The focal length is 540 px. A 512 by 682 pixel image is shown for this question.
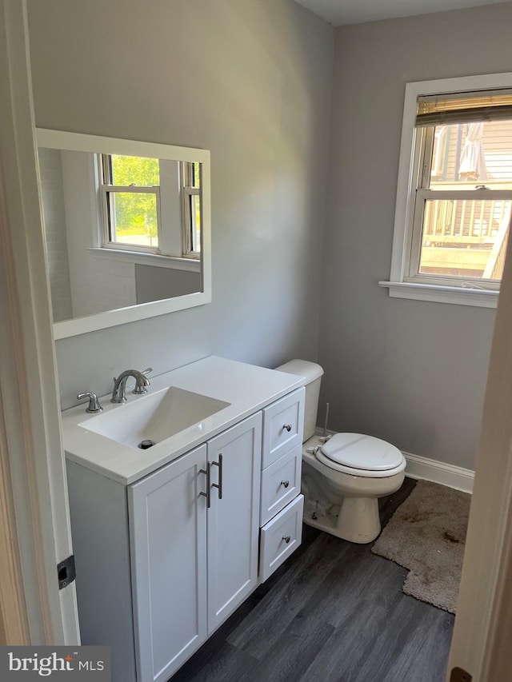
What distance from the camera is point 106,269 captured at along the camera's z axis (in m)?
1.94

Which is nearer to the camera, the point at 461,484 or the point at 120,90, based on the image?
the point at 120,90

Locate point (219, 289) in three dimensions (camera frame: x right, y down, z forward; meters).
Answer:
(-0.17, -0.23, 2.47)

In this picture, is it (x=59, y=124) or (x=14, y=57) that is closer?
(x=14, y=57)

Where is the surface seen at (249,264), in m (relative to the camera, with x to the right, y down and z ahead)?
(-0.03, -0.37, 2.62)

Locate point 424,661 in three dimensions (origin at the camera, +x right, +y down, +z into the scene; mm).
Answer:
(611, 1163, 1964)

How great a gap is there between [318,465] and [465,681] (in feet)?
6.30

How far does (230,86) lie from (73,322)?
1.23 m

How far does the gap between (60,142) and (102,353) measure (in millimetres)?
723

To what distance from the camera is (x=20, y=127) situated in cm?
78

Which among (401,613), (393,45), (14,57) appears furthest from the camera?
(393,45)

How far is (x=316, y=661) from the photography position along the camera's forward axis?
1958mm

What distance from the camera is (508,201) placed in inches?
106

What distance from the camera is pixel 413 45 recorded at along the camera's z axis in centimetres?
272

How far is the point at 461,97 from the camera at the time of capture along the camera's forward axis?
8.73 feet

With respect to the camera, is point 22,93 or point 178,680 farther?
point 178,680

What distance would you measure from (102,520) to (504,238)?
2.27 meters

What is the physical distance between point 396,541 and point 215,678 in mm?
1106

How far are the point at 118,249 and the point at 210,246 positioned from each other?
48 centimetres

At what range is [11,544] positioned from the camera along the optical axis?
907 millimetres

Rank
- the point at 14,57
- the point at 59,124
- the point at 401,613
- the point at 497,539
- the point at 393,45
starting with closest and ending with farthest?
the point at 497,539 < the point at 14,57 < the point at 59,124 < the point at 401,613 < the point at 393,45

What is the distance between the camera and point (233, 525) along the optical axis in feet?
6.46

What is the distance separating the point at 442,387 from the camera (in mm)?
2990
